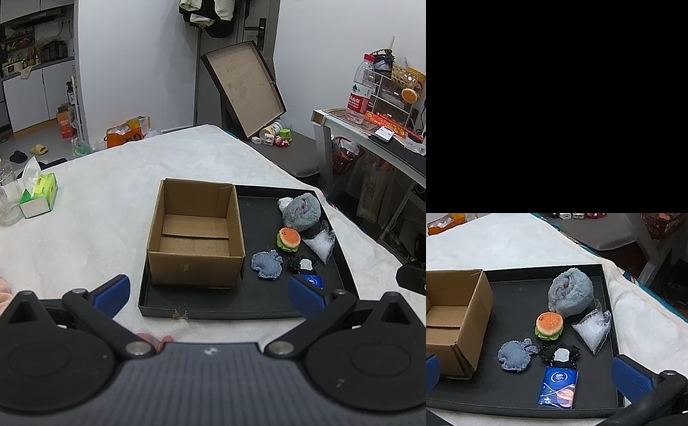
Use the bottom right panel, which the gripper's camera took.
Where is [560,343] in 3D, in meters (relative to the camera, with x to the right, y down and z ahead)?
(0.006, 0.045, 0.497)

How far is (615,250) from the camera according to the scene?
0.794 meters

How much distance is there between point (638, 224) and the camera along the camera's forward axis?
0.733 meters

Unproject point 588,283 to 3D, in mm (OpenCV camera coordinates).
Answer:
(58, -66, 496)

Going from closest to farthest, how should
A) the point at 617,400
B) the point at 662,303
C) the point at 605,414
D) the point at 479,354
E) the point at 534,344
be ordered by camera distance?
1. the point at 605,414
2. the point at 617,400
3. the point at 479,354
4. the point at 534,344
5. the point at 662,303

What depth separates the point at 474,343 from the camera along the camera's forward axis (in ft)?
1.434

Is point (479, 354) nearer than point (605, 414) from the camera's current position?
No

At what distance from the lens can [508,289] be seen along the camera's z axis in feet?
2.033

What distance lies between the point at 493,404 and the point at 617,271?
40.2 cm

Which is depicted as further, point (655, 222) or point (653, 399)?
point (655, 222)

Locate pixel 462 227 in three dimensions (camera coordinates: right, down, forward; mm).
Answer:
(-355, -348, 929)

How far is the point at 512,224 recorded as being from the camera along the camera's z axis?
89.0 cm

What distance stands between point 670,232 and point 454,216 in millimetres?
1397

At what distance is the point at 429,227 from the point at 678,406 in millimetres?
1706

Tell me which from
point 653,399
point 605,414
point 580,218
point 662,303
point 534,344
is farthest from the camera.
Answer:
point 580,218

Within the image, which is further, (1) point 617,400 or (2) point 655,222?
(2) point 655,222

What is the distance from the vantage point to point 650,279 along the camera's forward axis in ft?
3.072

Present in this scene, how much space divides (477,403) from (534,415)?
0.101 metres

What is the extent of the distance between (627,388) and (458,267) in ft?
2.354

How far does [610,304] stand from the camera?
1.676 ft

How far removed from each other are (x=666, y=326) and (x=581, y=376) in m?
0.197

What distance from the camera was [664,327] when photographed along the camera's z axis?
1.625 feet

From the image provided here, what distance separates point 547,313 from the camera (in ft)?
1.685
